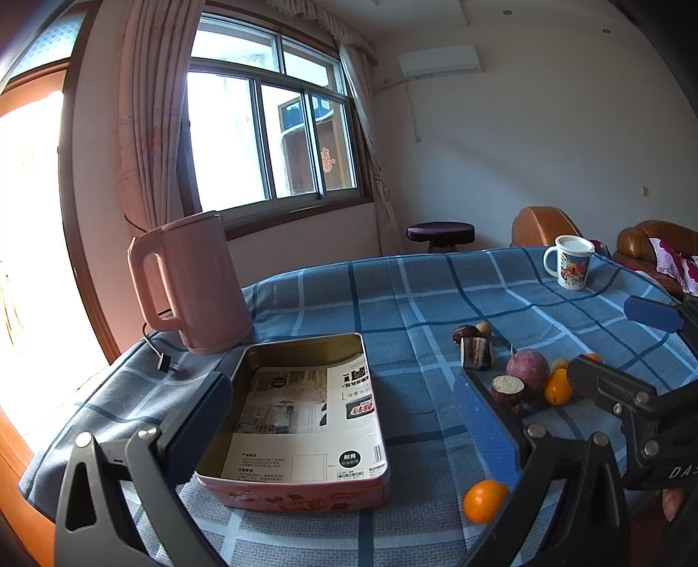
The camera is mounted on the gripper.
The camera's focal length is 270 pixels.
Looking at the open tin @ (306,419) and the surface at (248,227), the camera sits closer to the open tin @ (306,419).
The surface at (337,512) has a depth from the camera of sixteen centimetres.
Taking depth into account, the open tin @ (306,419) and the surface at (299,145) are one hundred ninety-two centimetres apart.
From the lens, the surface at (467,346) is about twenty-eight centimetres away.
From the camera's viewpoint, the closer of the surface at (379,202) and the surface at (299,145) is the surface at (299,145).
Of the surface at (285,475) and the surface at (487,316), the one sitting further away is the surface at (487,316).
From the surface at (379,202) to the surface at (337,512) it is two hundred fifty-five centimetres.
